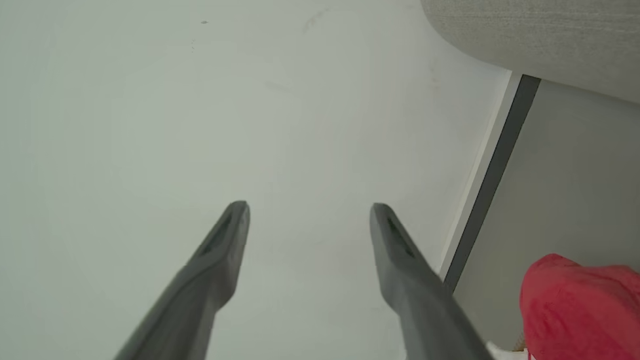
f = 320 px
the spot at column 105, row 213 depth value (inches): 23
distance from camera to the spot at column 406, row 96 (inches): 23
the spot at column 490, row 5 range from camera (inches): 10
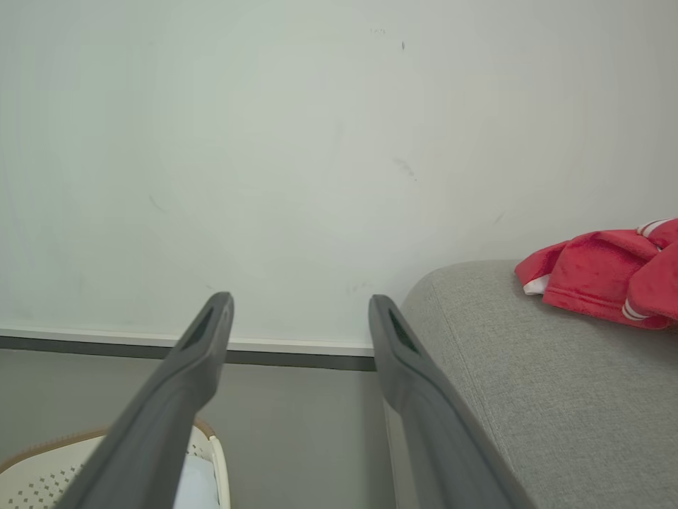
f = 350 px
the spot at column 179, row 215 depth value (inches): 23
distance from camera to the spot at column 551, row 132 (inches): 21
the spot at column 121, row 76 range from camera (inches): 20
